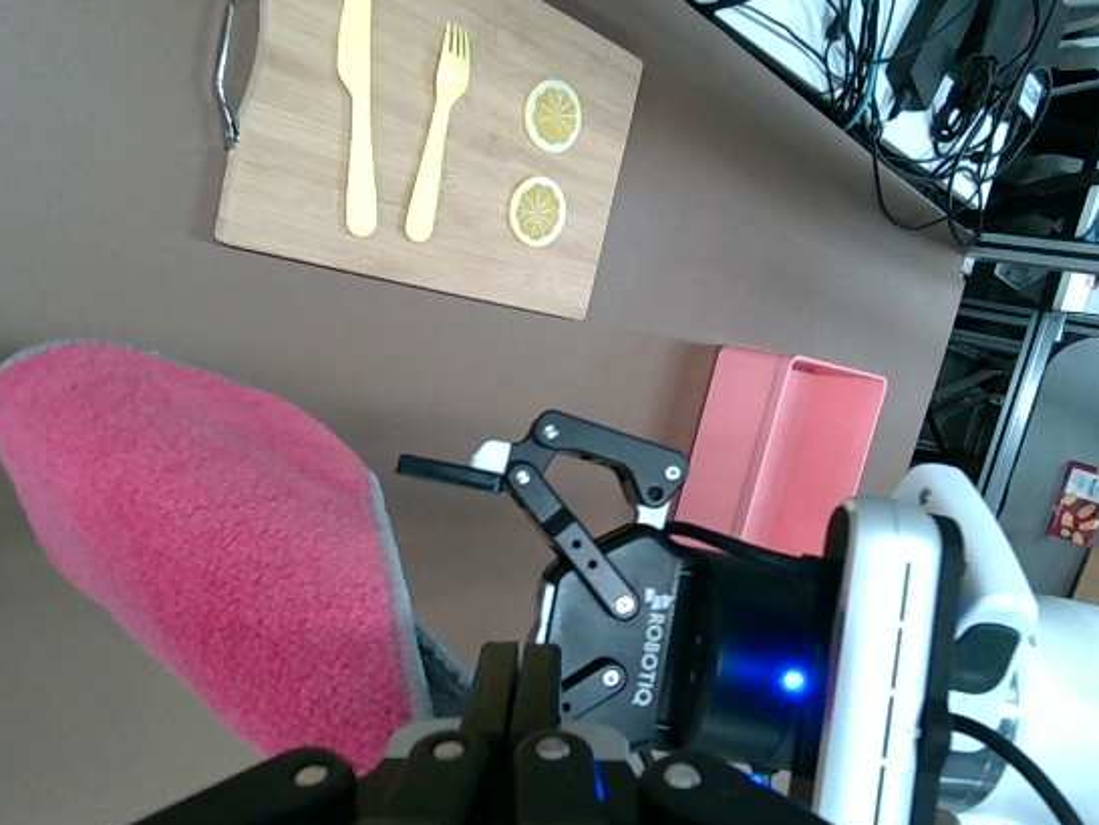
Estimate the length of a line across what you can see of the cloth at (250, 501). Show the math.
Physical size ≈ 8.1 cm
Edges: (128, 634), (321, 425)
Size in the image = sqrt((321 - 128)^2 + (634 - 425)^2) = 284 px
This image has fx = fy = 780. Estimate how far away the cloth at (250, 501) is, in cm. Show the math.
Depth = focal length * physical size / size in the image = 780 * 8.1 / 284 = 22.2 cm
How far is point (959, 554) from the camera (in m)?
0.276
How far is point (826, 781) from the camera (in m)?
0.264
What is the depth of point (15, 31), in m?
0.425
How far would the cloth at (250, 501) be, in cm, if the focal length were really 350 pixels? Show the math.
Depth = focal length * physical size / size in the image = 350 * 8.1 / 284 = 10.0 cm
